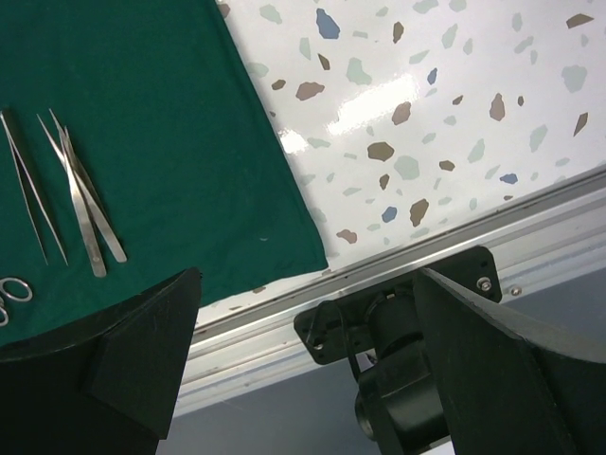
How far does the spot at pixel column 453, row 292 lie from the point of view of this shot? 11.3 centimeters.
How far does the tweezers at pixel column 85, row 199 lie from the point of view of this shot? 29.4 centimeters.
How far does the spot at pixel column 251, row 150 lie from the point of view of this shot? 28.8 centimeters.
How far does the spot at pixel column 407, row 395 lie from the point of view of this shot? 24.4 centimeters.
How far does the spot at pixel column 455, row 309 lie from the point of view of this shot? 10.8 centimeters.
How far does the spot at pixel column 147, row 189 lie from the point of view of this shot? 29.8 centimeters.
